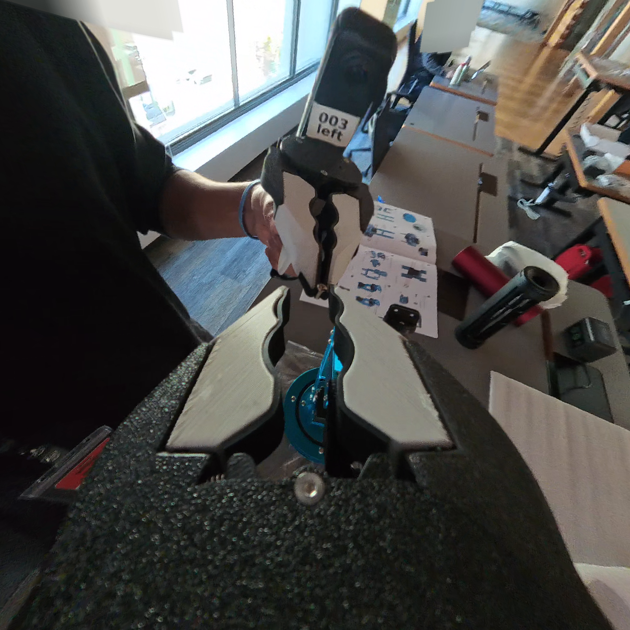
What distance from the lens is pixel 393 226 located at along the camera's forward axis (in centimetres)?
71.0

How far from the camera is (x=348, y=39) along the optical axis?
0.170m

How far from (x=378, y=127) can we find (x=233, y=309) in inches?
51.80

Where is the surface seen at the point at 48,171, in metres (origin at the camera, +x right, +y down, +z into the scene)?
(-0.209, -0.112, 0.210)

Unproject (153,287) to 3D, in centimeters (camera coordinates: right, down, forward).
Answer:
(-19.4, -3.3, 32.3)

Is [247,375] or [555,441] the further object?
[555,441]

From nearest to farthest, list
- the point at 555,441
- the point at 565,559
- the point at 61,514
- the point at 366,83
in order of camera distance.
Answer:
the point at 565,559, the point at 366,83, the point at 61,514, the point at 555,441

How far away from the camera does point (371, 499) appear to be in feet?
0.164

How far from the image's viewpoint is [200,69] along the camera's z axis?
2069 mm

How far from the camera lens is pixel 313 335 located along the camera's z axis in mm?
499

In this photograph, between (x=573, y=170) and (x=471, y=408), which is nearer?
(x=471, y=408)

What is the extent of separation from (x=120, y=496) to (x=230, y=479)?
0.85 inches

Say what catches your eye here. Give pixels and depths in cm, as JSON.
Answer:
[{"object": "instruction sheet", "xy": [402, 269], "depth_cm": 62.8}, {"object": "blue metal wheel assembly", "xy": [311, 412], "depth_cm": 34.9}, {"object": "black roll", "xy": [506, 304], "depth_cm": 44.5}, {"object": "red roll", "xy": [475, 269], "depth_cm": 61.4}]

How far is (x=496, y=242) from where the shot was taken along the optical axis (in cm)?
132.3

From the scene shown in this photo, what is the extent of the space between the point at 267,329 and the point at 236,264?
196.3cm

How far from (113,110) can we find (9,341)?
23.2 cm

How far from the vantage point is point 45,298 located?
0.220 meters

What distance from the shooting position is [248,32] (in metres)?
2.377
